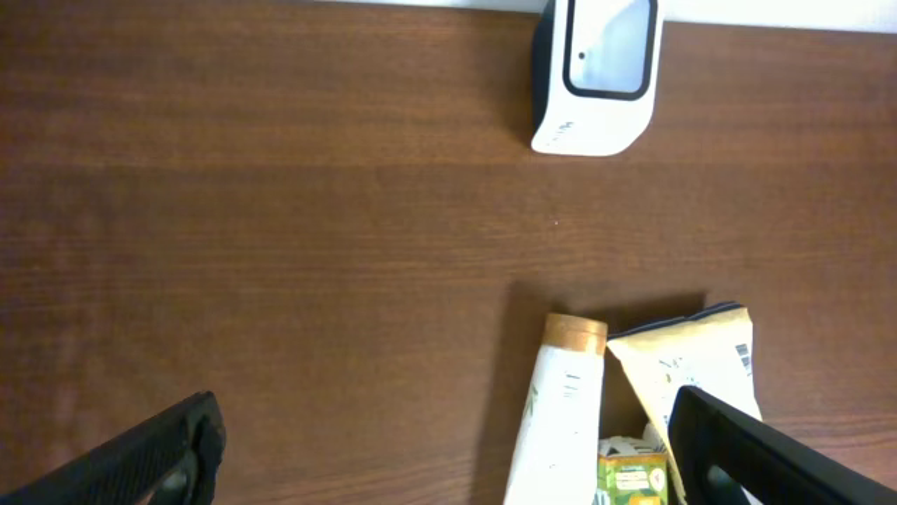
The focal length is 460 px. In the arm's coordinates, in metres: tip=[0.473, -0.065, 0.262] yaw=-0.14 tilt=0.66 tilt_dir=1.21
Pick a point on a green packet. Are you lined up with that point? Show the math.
Green packet: pixel (631, 460)
Going straight down, the gripper lands at: (390, 358)
Gap right in the image ≈ 0.180 m
Gap up in the image ≈ -0.074 m
Image right, in the arm's axes = (cos(yaw), sin(yaw)) = (cos(-0.14), sin(-0.14)) = (0.990, -0.140)
Image up, in the arm's axes = (-sin(yaw), cos(yaw)) = (0.140, 0.990)
Move = gap right × image right + gap up × image up = 0.180 × (0.990, -0.140) + (-0.074) × (0.140, 0.990) = (0.168, -0.098) m
Goal = tip + move = (0.473, -0.065) + (0.168, -0.098) = (0.641, -0.163) m
Distance to move = √(0.168² + (-0.098)²) = 0.194 m
Lined up (within 0.02 m)? 0.194 ≥ 0.02, so no
